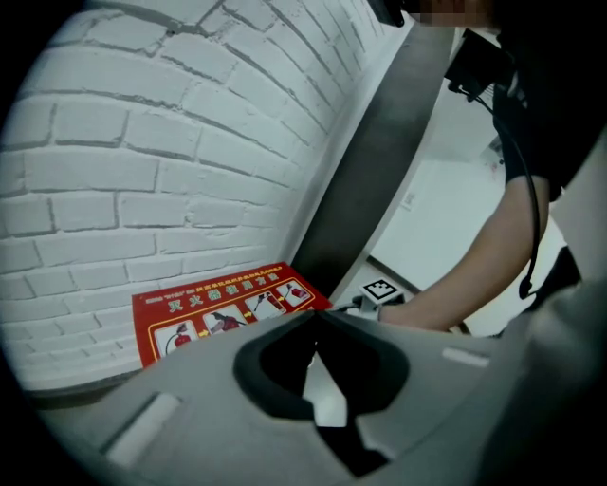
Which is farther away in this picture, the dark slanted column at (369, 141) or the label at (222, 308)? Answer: the dark slanted column
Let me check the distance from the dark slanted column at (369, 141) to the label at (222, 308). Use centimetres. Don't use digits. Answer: fifty-five centimetres
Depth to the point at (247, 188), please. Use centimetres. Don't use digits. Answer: twenty-eight centimetres
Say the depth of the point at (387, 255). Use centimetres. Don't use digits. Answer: three hundred eleven centimetres
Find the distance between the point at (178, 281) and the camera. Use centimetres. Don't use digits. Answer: twenty-six centimetres
